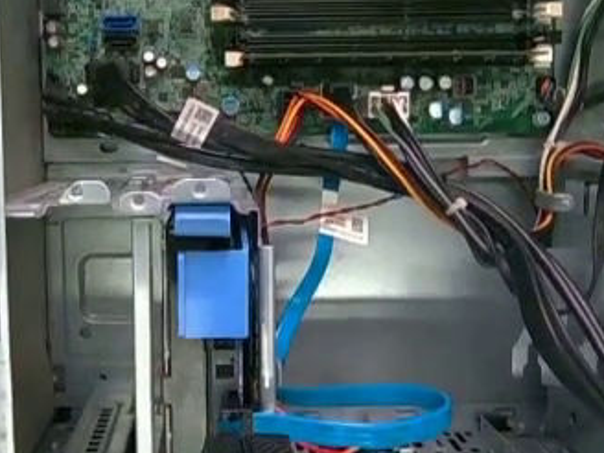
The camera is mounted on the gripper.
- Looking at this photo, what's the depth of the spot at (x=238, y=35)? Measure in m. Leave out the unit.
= 0.334
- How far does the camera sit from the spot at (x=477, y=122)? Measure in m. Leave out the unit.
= 0.365
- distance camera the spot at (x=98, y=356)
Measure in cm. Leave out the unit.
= 37.1
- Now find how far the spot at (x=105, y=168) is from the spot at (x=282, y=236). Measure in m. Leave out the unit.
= 0.096
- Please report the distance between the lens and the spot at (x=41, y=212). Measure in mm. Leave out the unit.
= 209
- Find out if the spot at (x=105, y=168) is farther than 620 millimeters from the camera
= No
